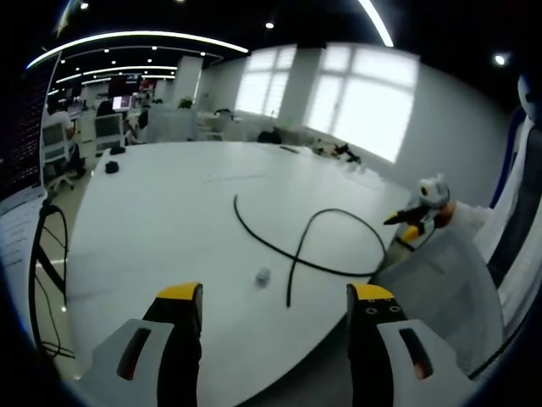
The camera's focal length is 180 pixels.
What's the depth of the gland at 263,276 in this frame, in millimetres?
313
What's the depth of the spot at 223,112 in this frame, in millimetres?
2964
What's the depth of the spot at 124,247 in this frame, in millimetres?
261
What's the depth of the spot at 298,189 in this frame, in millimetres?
734
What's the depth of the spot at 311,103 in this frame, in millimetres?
2621
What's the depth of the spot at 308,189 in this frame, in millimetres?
761
